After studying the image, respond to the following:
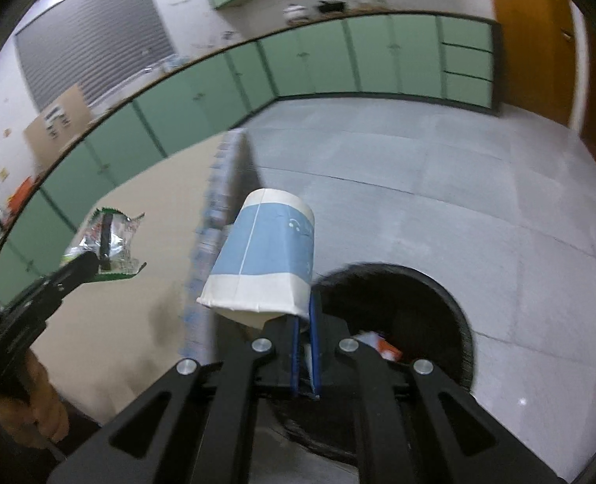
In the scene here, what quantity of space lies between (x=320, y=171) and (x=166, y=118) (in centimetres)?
124.9

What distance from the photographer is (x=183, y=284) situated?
225mm

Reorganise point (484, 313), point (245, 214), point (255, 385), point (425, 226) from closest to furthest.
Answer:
point (255, 385) → point (245, 214) → point (484, 313) → point (425, 226)

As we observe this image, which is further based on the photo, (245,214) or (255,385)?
(245,214)

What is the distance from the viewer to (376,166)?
107.4 cm

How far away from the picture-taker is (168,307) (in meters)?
0.213

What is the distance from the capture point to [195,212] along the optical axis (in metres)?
0.301

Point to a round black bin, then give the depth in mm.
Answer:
(402, 309), 431 mm

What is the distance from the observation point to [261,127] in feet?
5.983

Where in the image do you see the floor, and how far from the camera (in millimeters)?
[421, 171], 971 millimeters

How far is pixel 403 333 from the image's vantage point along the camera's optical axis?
0.452 m

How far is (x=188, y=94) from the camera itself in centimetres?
146.5

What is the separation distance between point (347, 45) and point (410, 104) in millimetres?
701

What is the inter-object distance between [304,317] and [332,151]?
1.295 m

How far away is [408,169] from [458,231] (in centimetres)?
41.6

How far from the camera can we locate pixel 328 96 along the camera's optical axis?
1919 millimetres

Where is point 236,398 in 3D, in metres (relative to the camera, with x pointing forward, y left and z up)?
(0.054, 0.017, -0.043)

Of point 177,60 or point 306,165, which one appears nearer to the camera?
point 306,165

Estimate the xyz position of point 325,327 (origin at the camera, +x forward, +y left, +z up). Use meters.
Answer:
(0.089, -0.011, -0.033)
